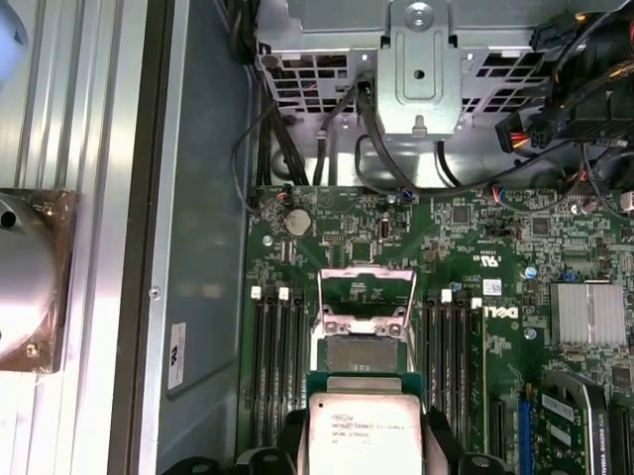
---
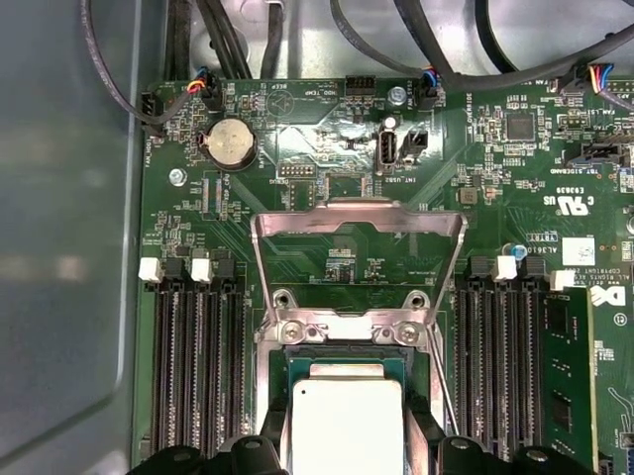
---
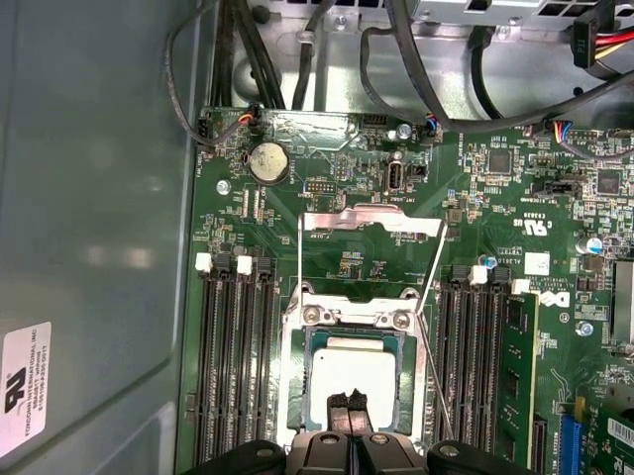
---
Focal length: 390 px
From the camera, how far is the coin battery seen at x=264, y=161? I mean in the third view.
20.5 cm
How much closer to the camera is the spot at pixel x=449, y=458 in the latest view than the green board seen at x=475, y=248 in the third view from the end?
20.4 cm
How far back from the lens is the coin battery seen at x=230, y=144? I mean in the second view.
16.4 cm
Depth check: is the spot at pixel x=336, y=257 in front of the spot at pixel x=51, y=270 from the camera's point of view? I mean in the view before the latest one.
no
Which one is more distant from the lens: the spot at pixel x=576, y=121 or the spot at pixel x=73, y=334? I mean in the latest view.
the spot at pixel x=576, y=121
